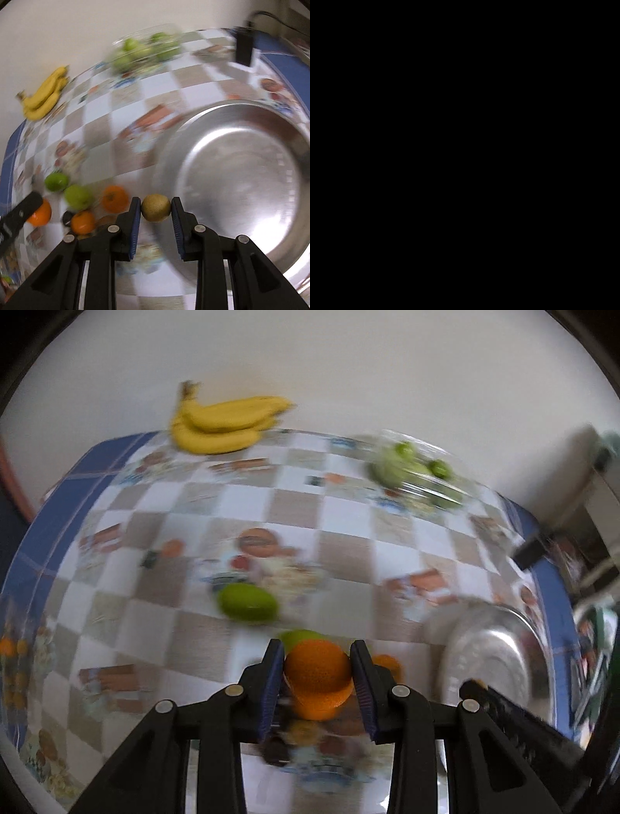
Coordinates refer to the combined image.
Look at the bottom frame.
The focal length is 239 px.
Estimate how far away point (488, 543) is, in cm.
33.3
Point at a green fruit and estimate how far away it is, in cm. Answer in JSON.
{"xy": [247, 601], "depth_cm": 19.8}
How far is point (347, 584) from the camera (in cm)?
25.4
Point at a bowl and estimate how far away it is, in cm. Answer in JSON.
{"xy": [492, 651], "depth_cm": 23.7}
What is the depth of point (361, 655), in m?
0.100
